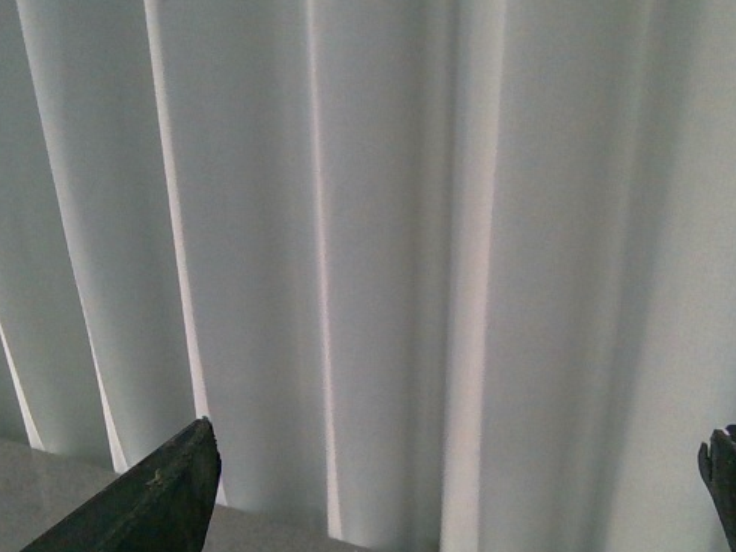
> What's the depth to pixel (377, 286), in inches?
21.6 in
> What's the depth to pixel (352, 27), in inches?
18.4 in
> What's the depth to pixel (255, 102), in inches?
21.3 in
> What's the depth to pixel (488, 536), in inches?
22.9 in
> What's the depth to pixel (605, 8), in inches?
16.1 in
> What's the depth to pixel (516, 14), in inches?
16.6 in
